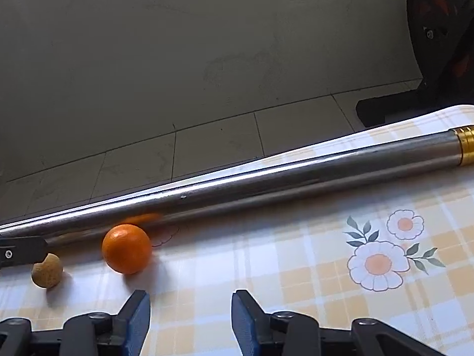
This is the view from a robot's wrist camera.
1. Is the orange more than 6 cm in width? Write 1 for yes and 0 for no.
0
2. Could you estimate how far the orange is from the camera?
26.1 cm
